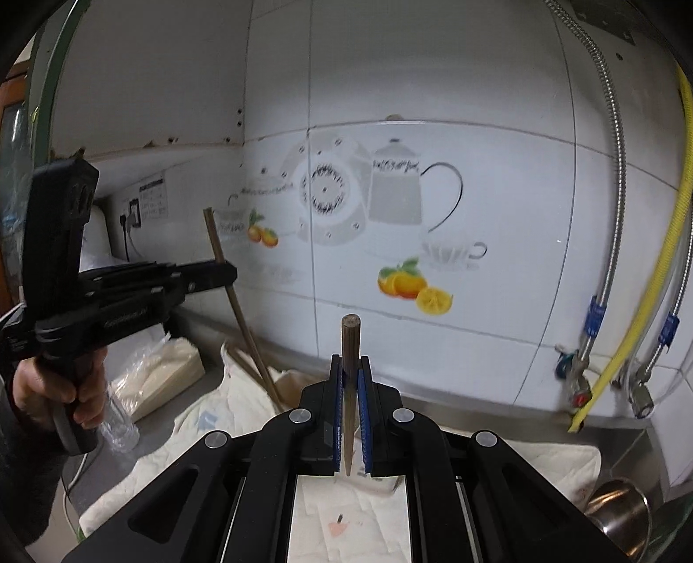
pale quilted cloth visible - yes
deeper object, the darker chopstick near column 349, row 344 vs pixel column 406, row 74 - pixel column 406, row 74
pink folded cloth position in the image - pink folded cloth not visible
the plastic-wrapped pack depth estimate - 17.8in
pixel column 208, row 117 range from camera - 11.6in
